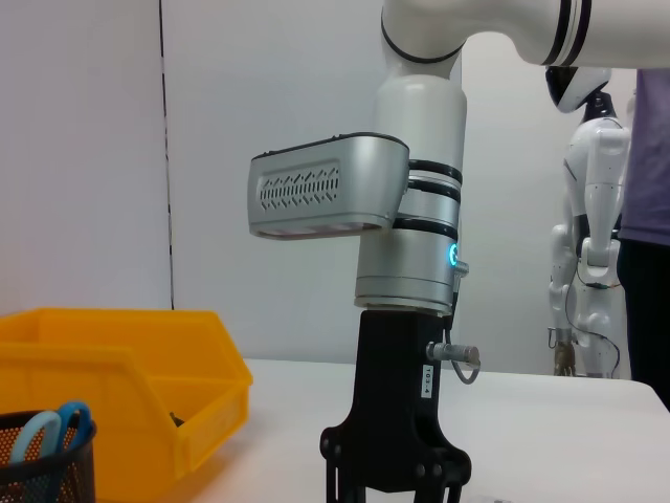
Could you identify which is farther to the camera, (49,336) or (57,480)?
(49,336)

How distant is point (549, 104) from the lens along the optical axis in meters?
2.386

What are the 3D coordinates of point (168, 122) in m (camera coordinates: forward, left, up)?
(0.862, 0.215, 0.178)

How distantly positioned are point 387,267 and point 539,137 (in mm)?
2228

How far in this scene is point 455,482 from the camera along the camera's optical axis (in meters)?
0.341

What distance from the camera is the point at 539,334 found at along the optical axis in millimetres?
2468

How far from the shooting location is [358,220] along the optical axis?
32.4 cm

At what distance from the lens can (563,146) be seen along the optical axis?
238.7 centimetres

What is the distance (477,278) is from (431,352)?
87.23 inches

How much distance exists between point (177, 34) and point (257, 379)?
0.462m

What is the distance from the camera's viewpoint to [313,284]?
2.825ft

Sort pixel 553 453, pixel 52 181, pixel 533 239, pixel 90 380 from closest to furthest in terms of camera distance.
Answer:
pixel 90 380
pixel 553 453
pixel 52 181
pixel 533 239

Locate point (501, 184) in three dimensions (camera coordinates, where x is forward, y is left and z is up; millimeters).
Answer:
(2446, -666, 265)

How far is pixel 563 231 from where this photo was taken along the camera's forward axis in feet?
7.149

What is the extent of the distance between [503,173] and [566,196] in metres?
0.425

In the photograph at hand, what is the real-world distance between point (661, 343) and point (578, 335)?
1.113ft

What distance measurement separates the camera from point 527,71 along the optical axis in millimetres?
2390

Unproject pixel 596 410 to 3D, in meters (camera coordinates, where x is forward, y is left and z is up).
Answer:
(0.647, -0.270, -0.157)

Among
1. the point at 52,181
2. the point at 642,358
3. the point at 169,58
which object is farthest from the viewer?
the point at 642,358

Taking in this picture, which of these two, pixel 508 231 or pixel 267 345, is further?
pixel 508 231

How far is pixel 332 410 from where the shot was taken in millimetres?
662

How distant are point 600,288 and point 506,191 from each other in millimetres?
771

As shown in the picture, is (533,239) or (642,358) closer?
(642,358)
